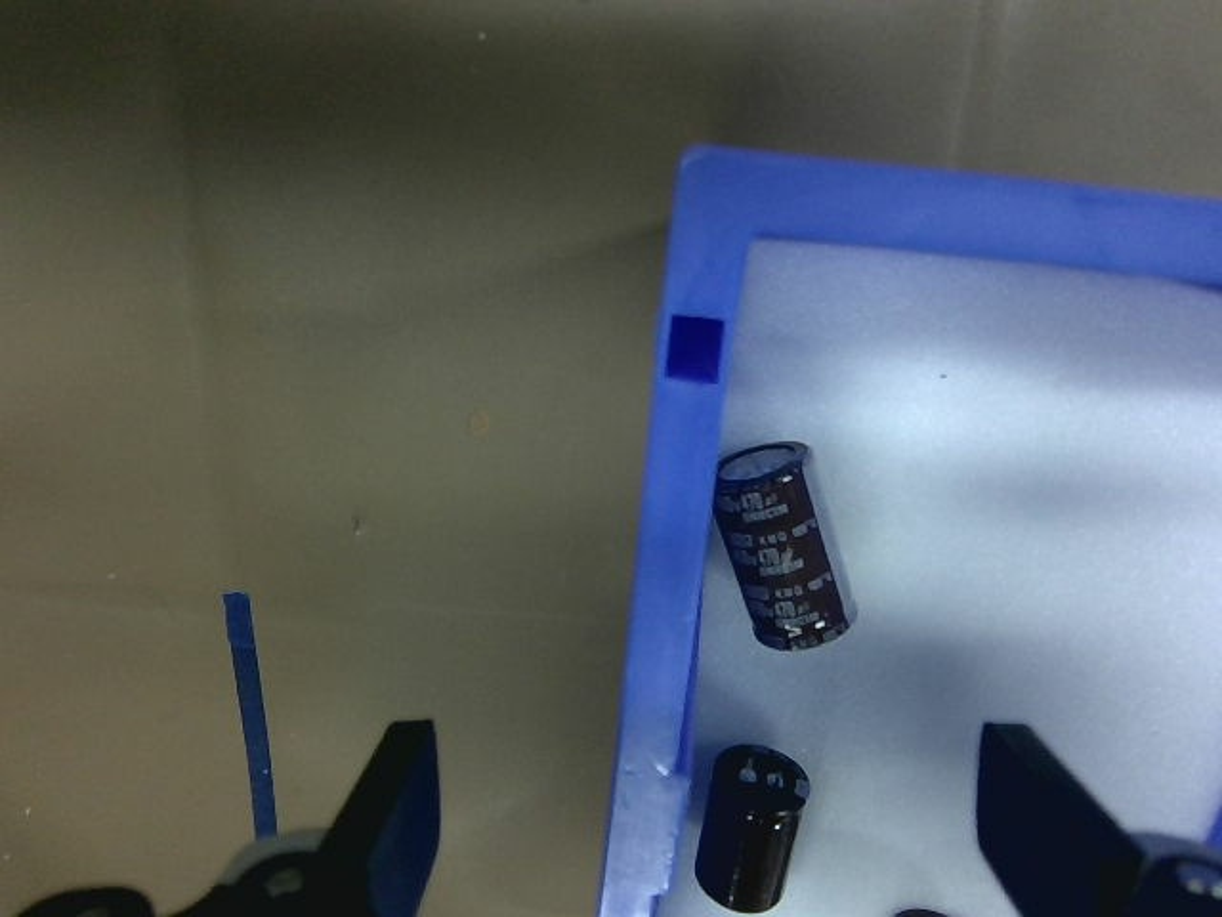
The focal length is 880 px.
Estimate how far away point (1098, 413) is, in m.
0.241
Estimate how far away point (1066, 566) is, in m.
0.255
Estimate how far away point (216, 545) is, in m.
0.316
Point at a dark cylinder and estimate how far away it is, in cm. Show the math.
Pixel: (760, 788)
Edges: (704, 816), (793, 840)
Size in the image = √((793 - 704)² + (840 - 816)²) = 92 px
Actual size ≈ 2.7 cm
Distance from the camera = focal length · actual size / size in the image = 880 · 2.7 / 92 = 25.8 cm
